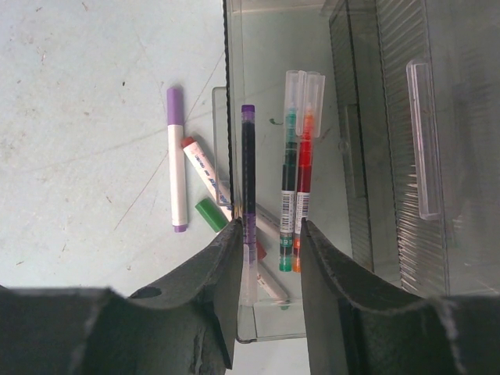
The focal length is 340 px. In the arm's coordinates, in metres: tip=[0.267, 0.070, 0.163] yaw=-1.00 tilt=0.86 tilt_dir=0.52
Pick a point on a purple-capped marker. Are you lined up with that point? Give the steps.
Purple-capped marker: pixel (173, 93)
Going straight down, the gripper lands at: (261, 200)
Gap right in the picture: about -0.075 m
Gap up in the picture: about 0.092 m
Picture right, in the arm's axes = (cos(yaw), sin(yaw)) = (cos(-1.00), sin(-1.00)) = (0.540, -0.841)
Picture up, in the arm's axes = (-sin(yaw), cos(yaw)) = (0.841, 0.540)
Move = gap right * picture right + gap up * picture up = -0.075 * (0.540, -0.841) + 0.092 * (0.841, 0.540) = (0.037, 0.113) m
Target = tip + move = (0.267, 0.070) + (0.037, 0.113) = (0.304, 0.183) m
Length of the move = sqrt(0.037^2 + 0.113^2) = 0.119 m
Lined up (within 0.02 m)? 0.119 >= 0.02, so no
